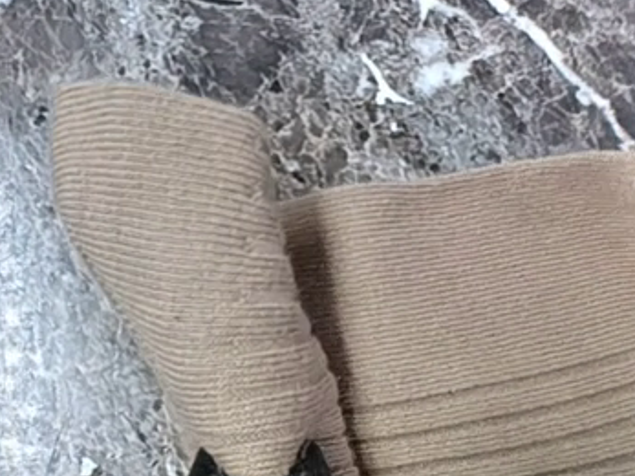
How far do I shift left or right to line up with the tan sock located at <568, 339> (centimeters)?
right 6

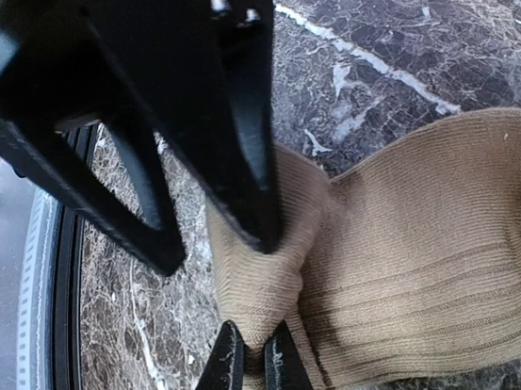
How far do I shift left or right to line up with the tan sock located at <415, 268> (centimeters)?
right 5

